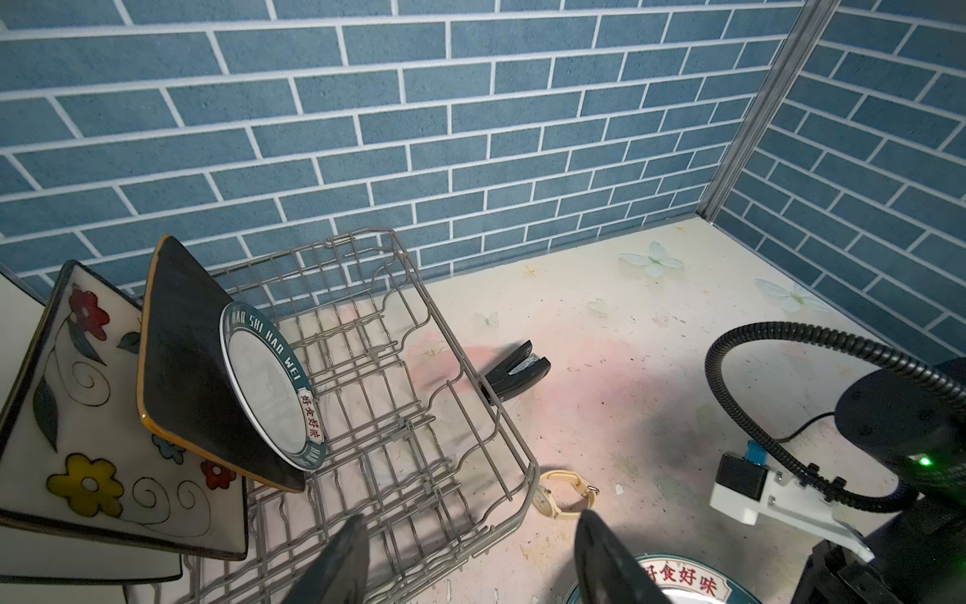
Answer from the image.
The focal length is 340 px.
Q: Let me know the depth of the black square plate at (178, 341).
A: About 28 centimetres
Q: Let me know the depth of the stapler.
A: About 45 centimetres
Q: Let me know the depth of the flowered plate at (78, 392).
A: About 24 centimetres
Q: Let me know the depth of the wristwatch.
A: About 38 centimetres
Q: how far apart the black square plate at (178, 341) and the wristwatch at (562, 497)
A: About 39 centimetres
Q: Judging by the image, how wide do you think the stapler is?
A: About 5 centimetres
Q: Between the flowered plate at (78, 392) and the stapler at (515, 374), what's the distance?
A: About 40 centimetres
